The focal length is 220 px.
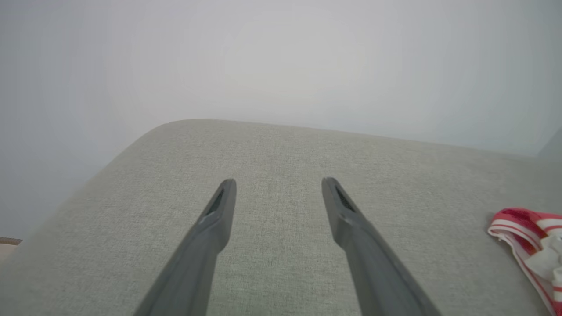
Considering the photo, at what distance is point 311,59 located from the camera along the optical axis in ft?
1.608

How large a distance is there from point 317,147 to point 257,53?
27.6 centimetres

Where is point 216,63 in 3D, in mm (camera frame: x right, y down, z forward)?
(-144, -202, 501)

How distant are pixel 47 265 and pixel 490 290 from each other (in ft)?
1.298

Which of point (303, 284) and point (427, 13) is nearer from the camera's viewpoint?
point (303, 284)

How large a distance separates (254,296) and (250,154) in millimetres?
200

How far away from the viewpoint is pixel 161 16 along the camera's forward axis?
45.1cm

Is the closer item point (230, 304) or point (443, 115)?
point (230, 304)

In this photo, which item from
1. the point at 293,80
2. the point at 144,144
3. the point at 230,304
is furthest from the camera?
the point at 293,80

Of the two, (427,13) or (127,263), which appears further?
(427,13)

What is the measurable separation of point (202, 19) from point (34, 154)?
64.6 cm

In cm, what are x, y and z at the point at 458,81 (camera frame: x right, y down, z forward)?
(42.7, -16.3, 49.6)

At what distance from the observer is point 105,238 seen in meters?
0.211

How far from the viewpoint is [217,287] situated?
172 mm

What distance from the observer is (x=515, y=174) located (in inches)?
12.45

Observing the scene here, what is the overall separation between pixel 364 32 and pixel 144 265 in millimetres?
542

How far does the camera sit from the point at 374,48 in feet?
1.558

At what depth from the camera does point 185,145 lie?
361mm

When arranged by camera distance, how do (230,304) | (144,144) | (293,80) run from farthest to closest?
(293,80) > (144,144) > (230,304)

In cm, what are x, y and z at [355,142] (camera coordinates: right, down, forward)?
(13.5, -1.3, 37.7)

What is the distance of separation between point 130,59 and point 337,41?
0.477 m

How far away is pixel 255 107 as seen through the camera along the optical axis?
1.820 ft

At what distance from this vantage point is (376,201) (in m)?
0.252
